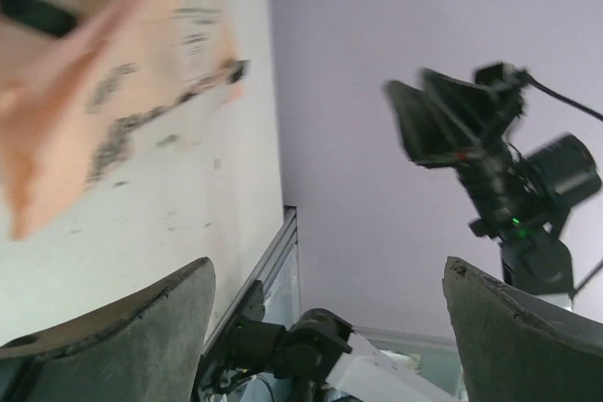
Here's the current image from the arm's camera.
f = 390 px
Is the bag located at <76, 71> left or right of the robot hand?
left
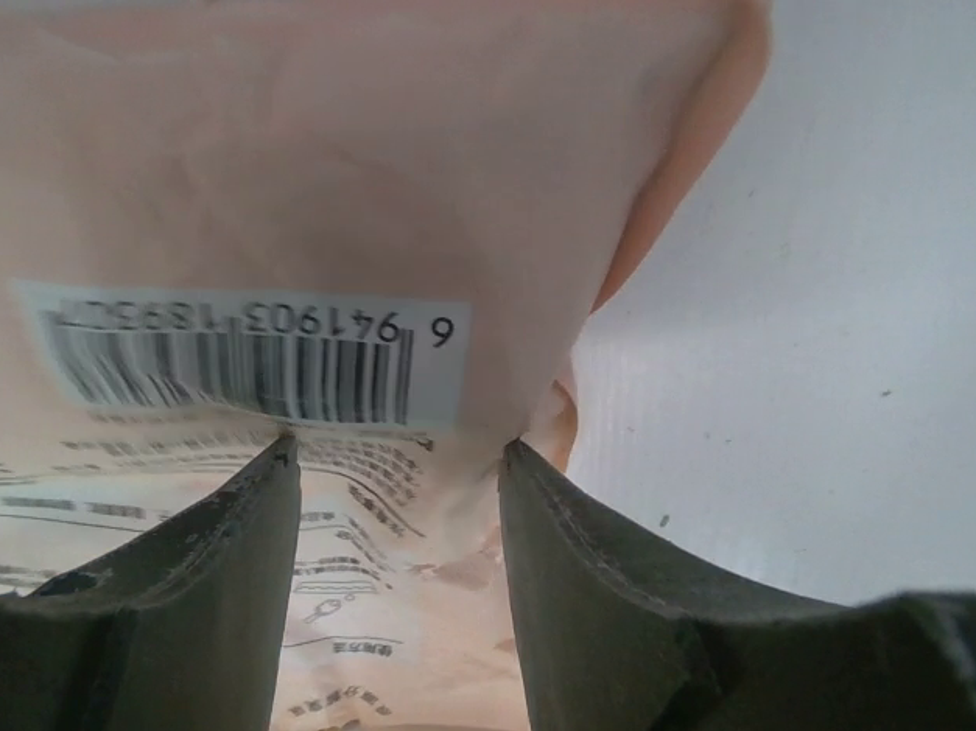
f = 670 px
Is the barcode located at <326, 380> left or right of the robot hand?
left
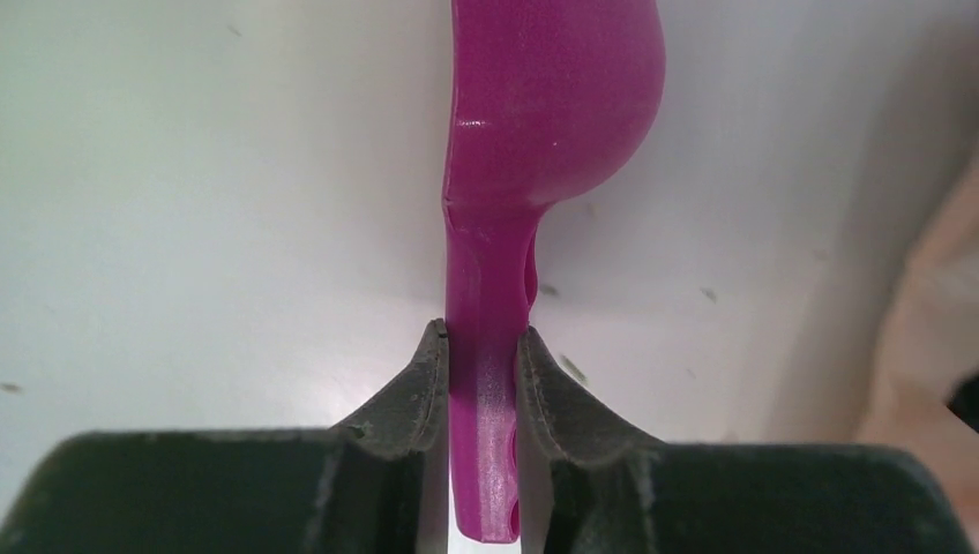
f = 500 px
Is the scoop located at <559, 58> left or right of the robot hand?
right
